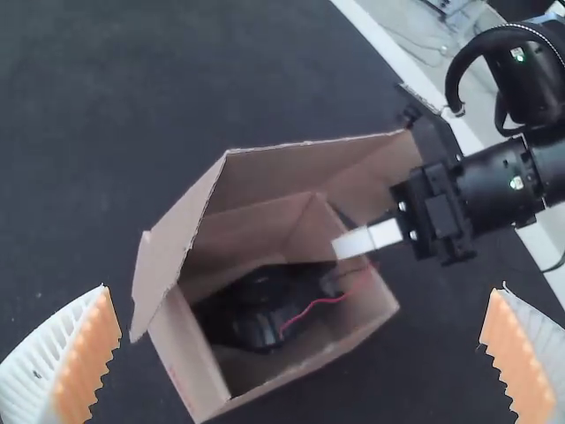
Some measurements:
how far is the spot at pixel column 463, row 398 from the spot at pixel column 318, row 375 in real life 19.0 centimeters
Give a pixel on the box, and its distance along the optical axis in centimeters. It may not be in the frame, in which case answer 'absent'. column 291, row 171, 31.9 centimeters
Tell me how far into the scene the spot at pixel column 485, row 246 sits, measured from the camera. 69.9 centimeters
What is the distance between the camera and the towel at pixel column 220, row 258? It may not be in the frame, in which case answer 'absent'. absent
